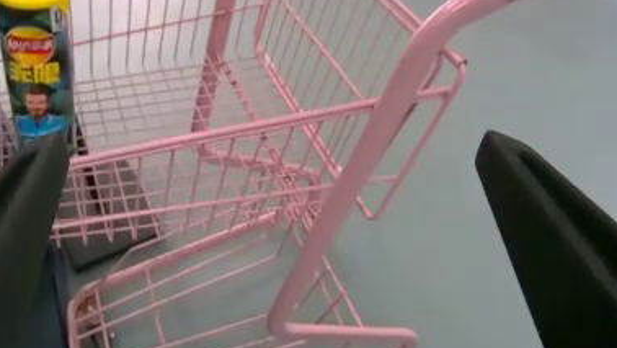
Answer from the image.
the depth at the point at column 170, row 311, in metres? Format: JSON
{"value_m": 1.103}
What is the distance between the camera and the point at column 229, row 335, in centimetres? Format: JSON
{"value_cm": 108.7}
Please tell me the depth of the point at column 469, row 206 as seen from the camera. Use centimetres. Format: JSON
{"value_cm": 145.9}
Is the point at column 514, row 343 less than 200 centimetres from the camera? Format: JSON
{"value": true}
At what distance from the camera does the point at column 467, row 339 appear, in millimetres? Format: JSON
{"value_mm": 1216}
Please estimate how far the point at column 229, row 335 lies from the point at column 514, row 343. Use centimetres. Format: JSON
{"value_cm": 60.9}
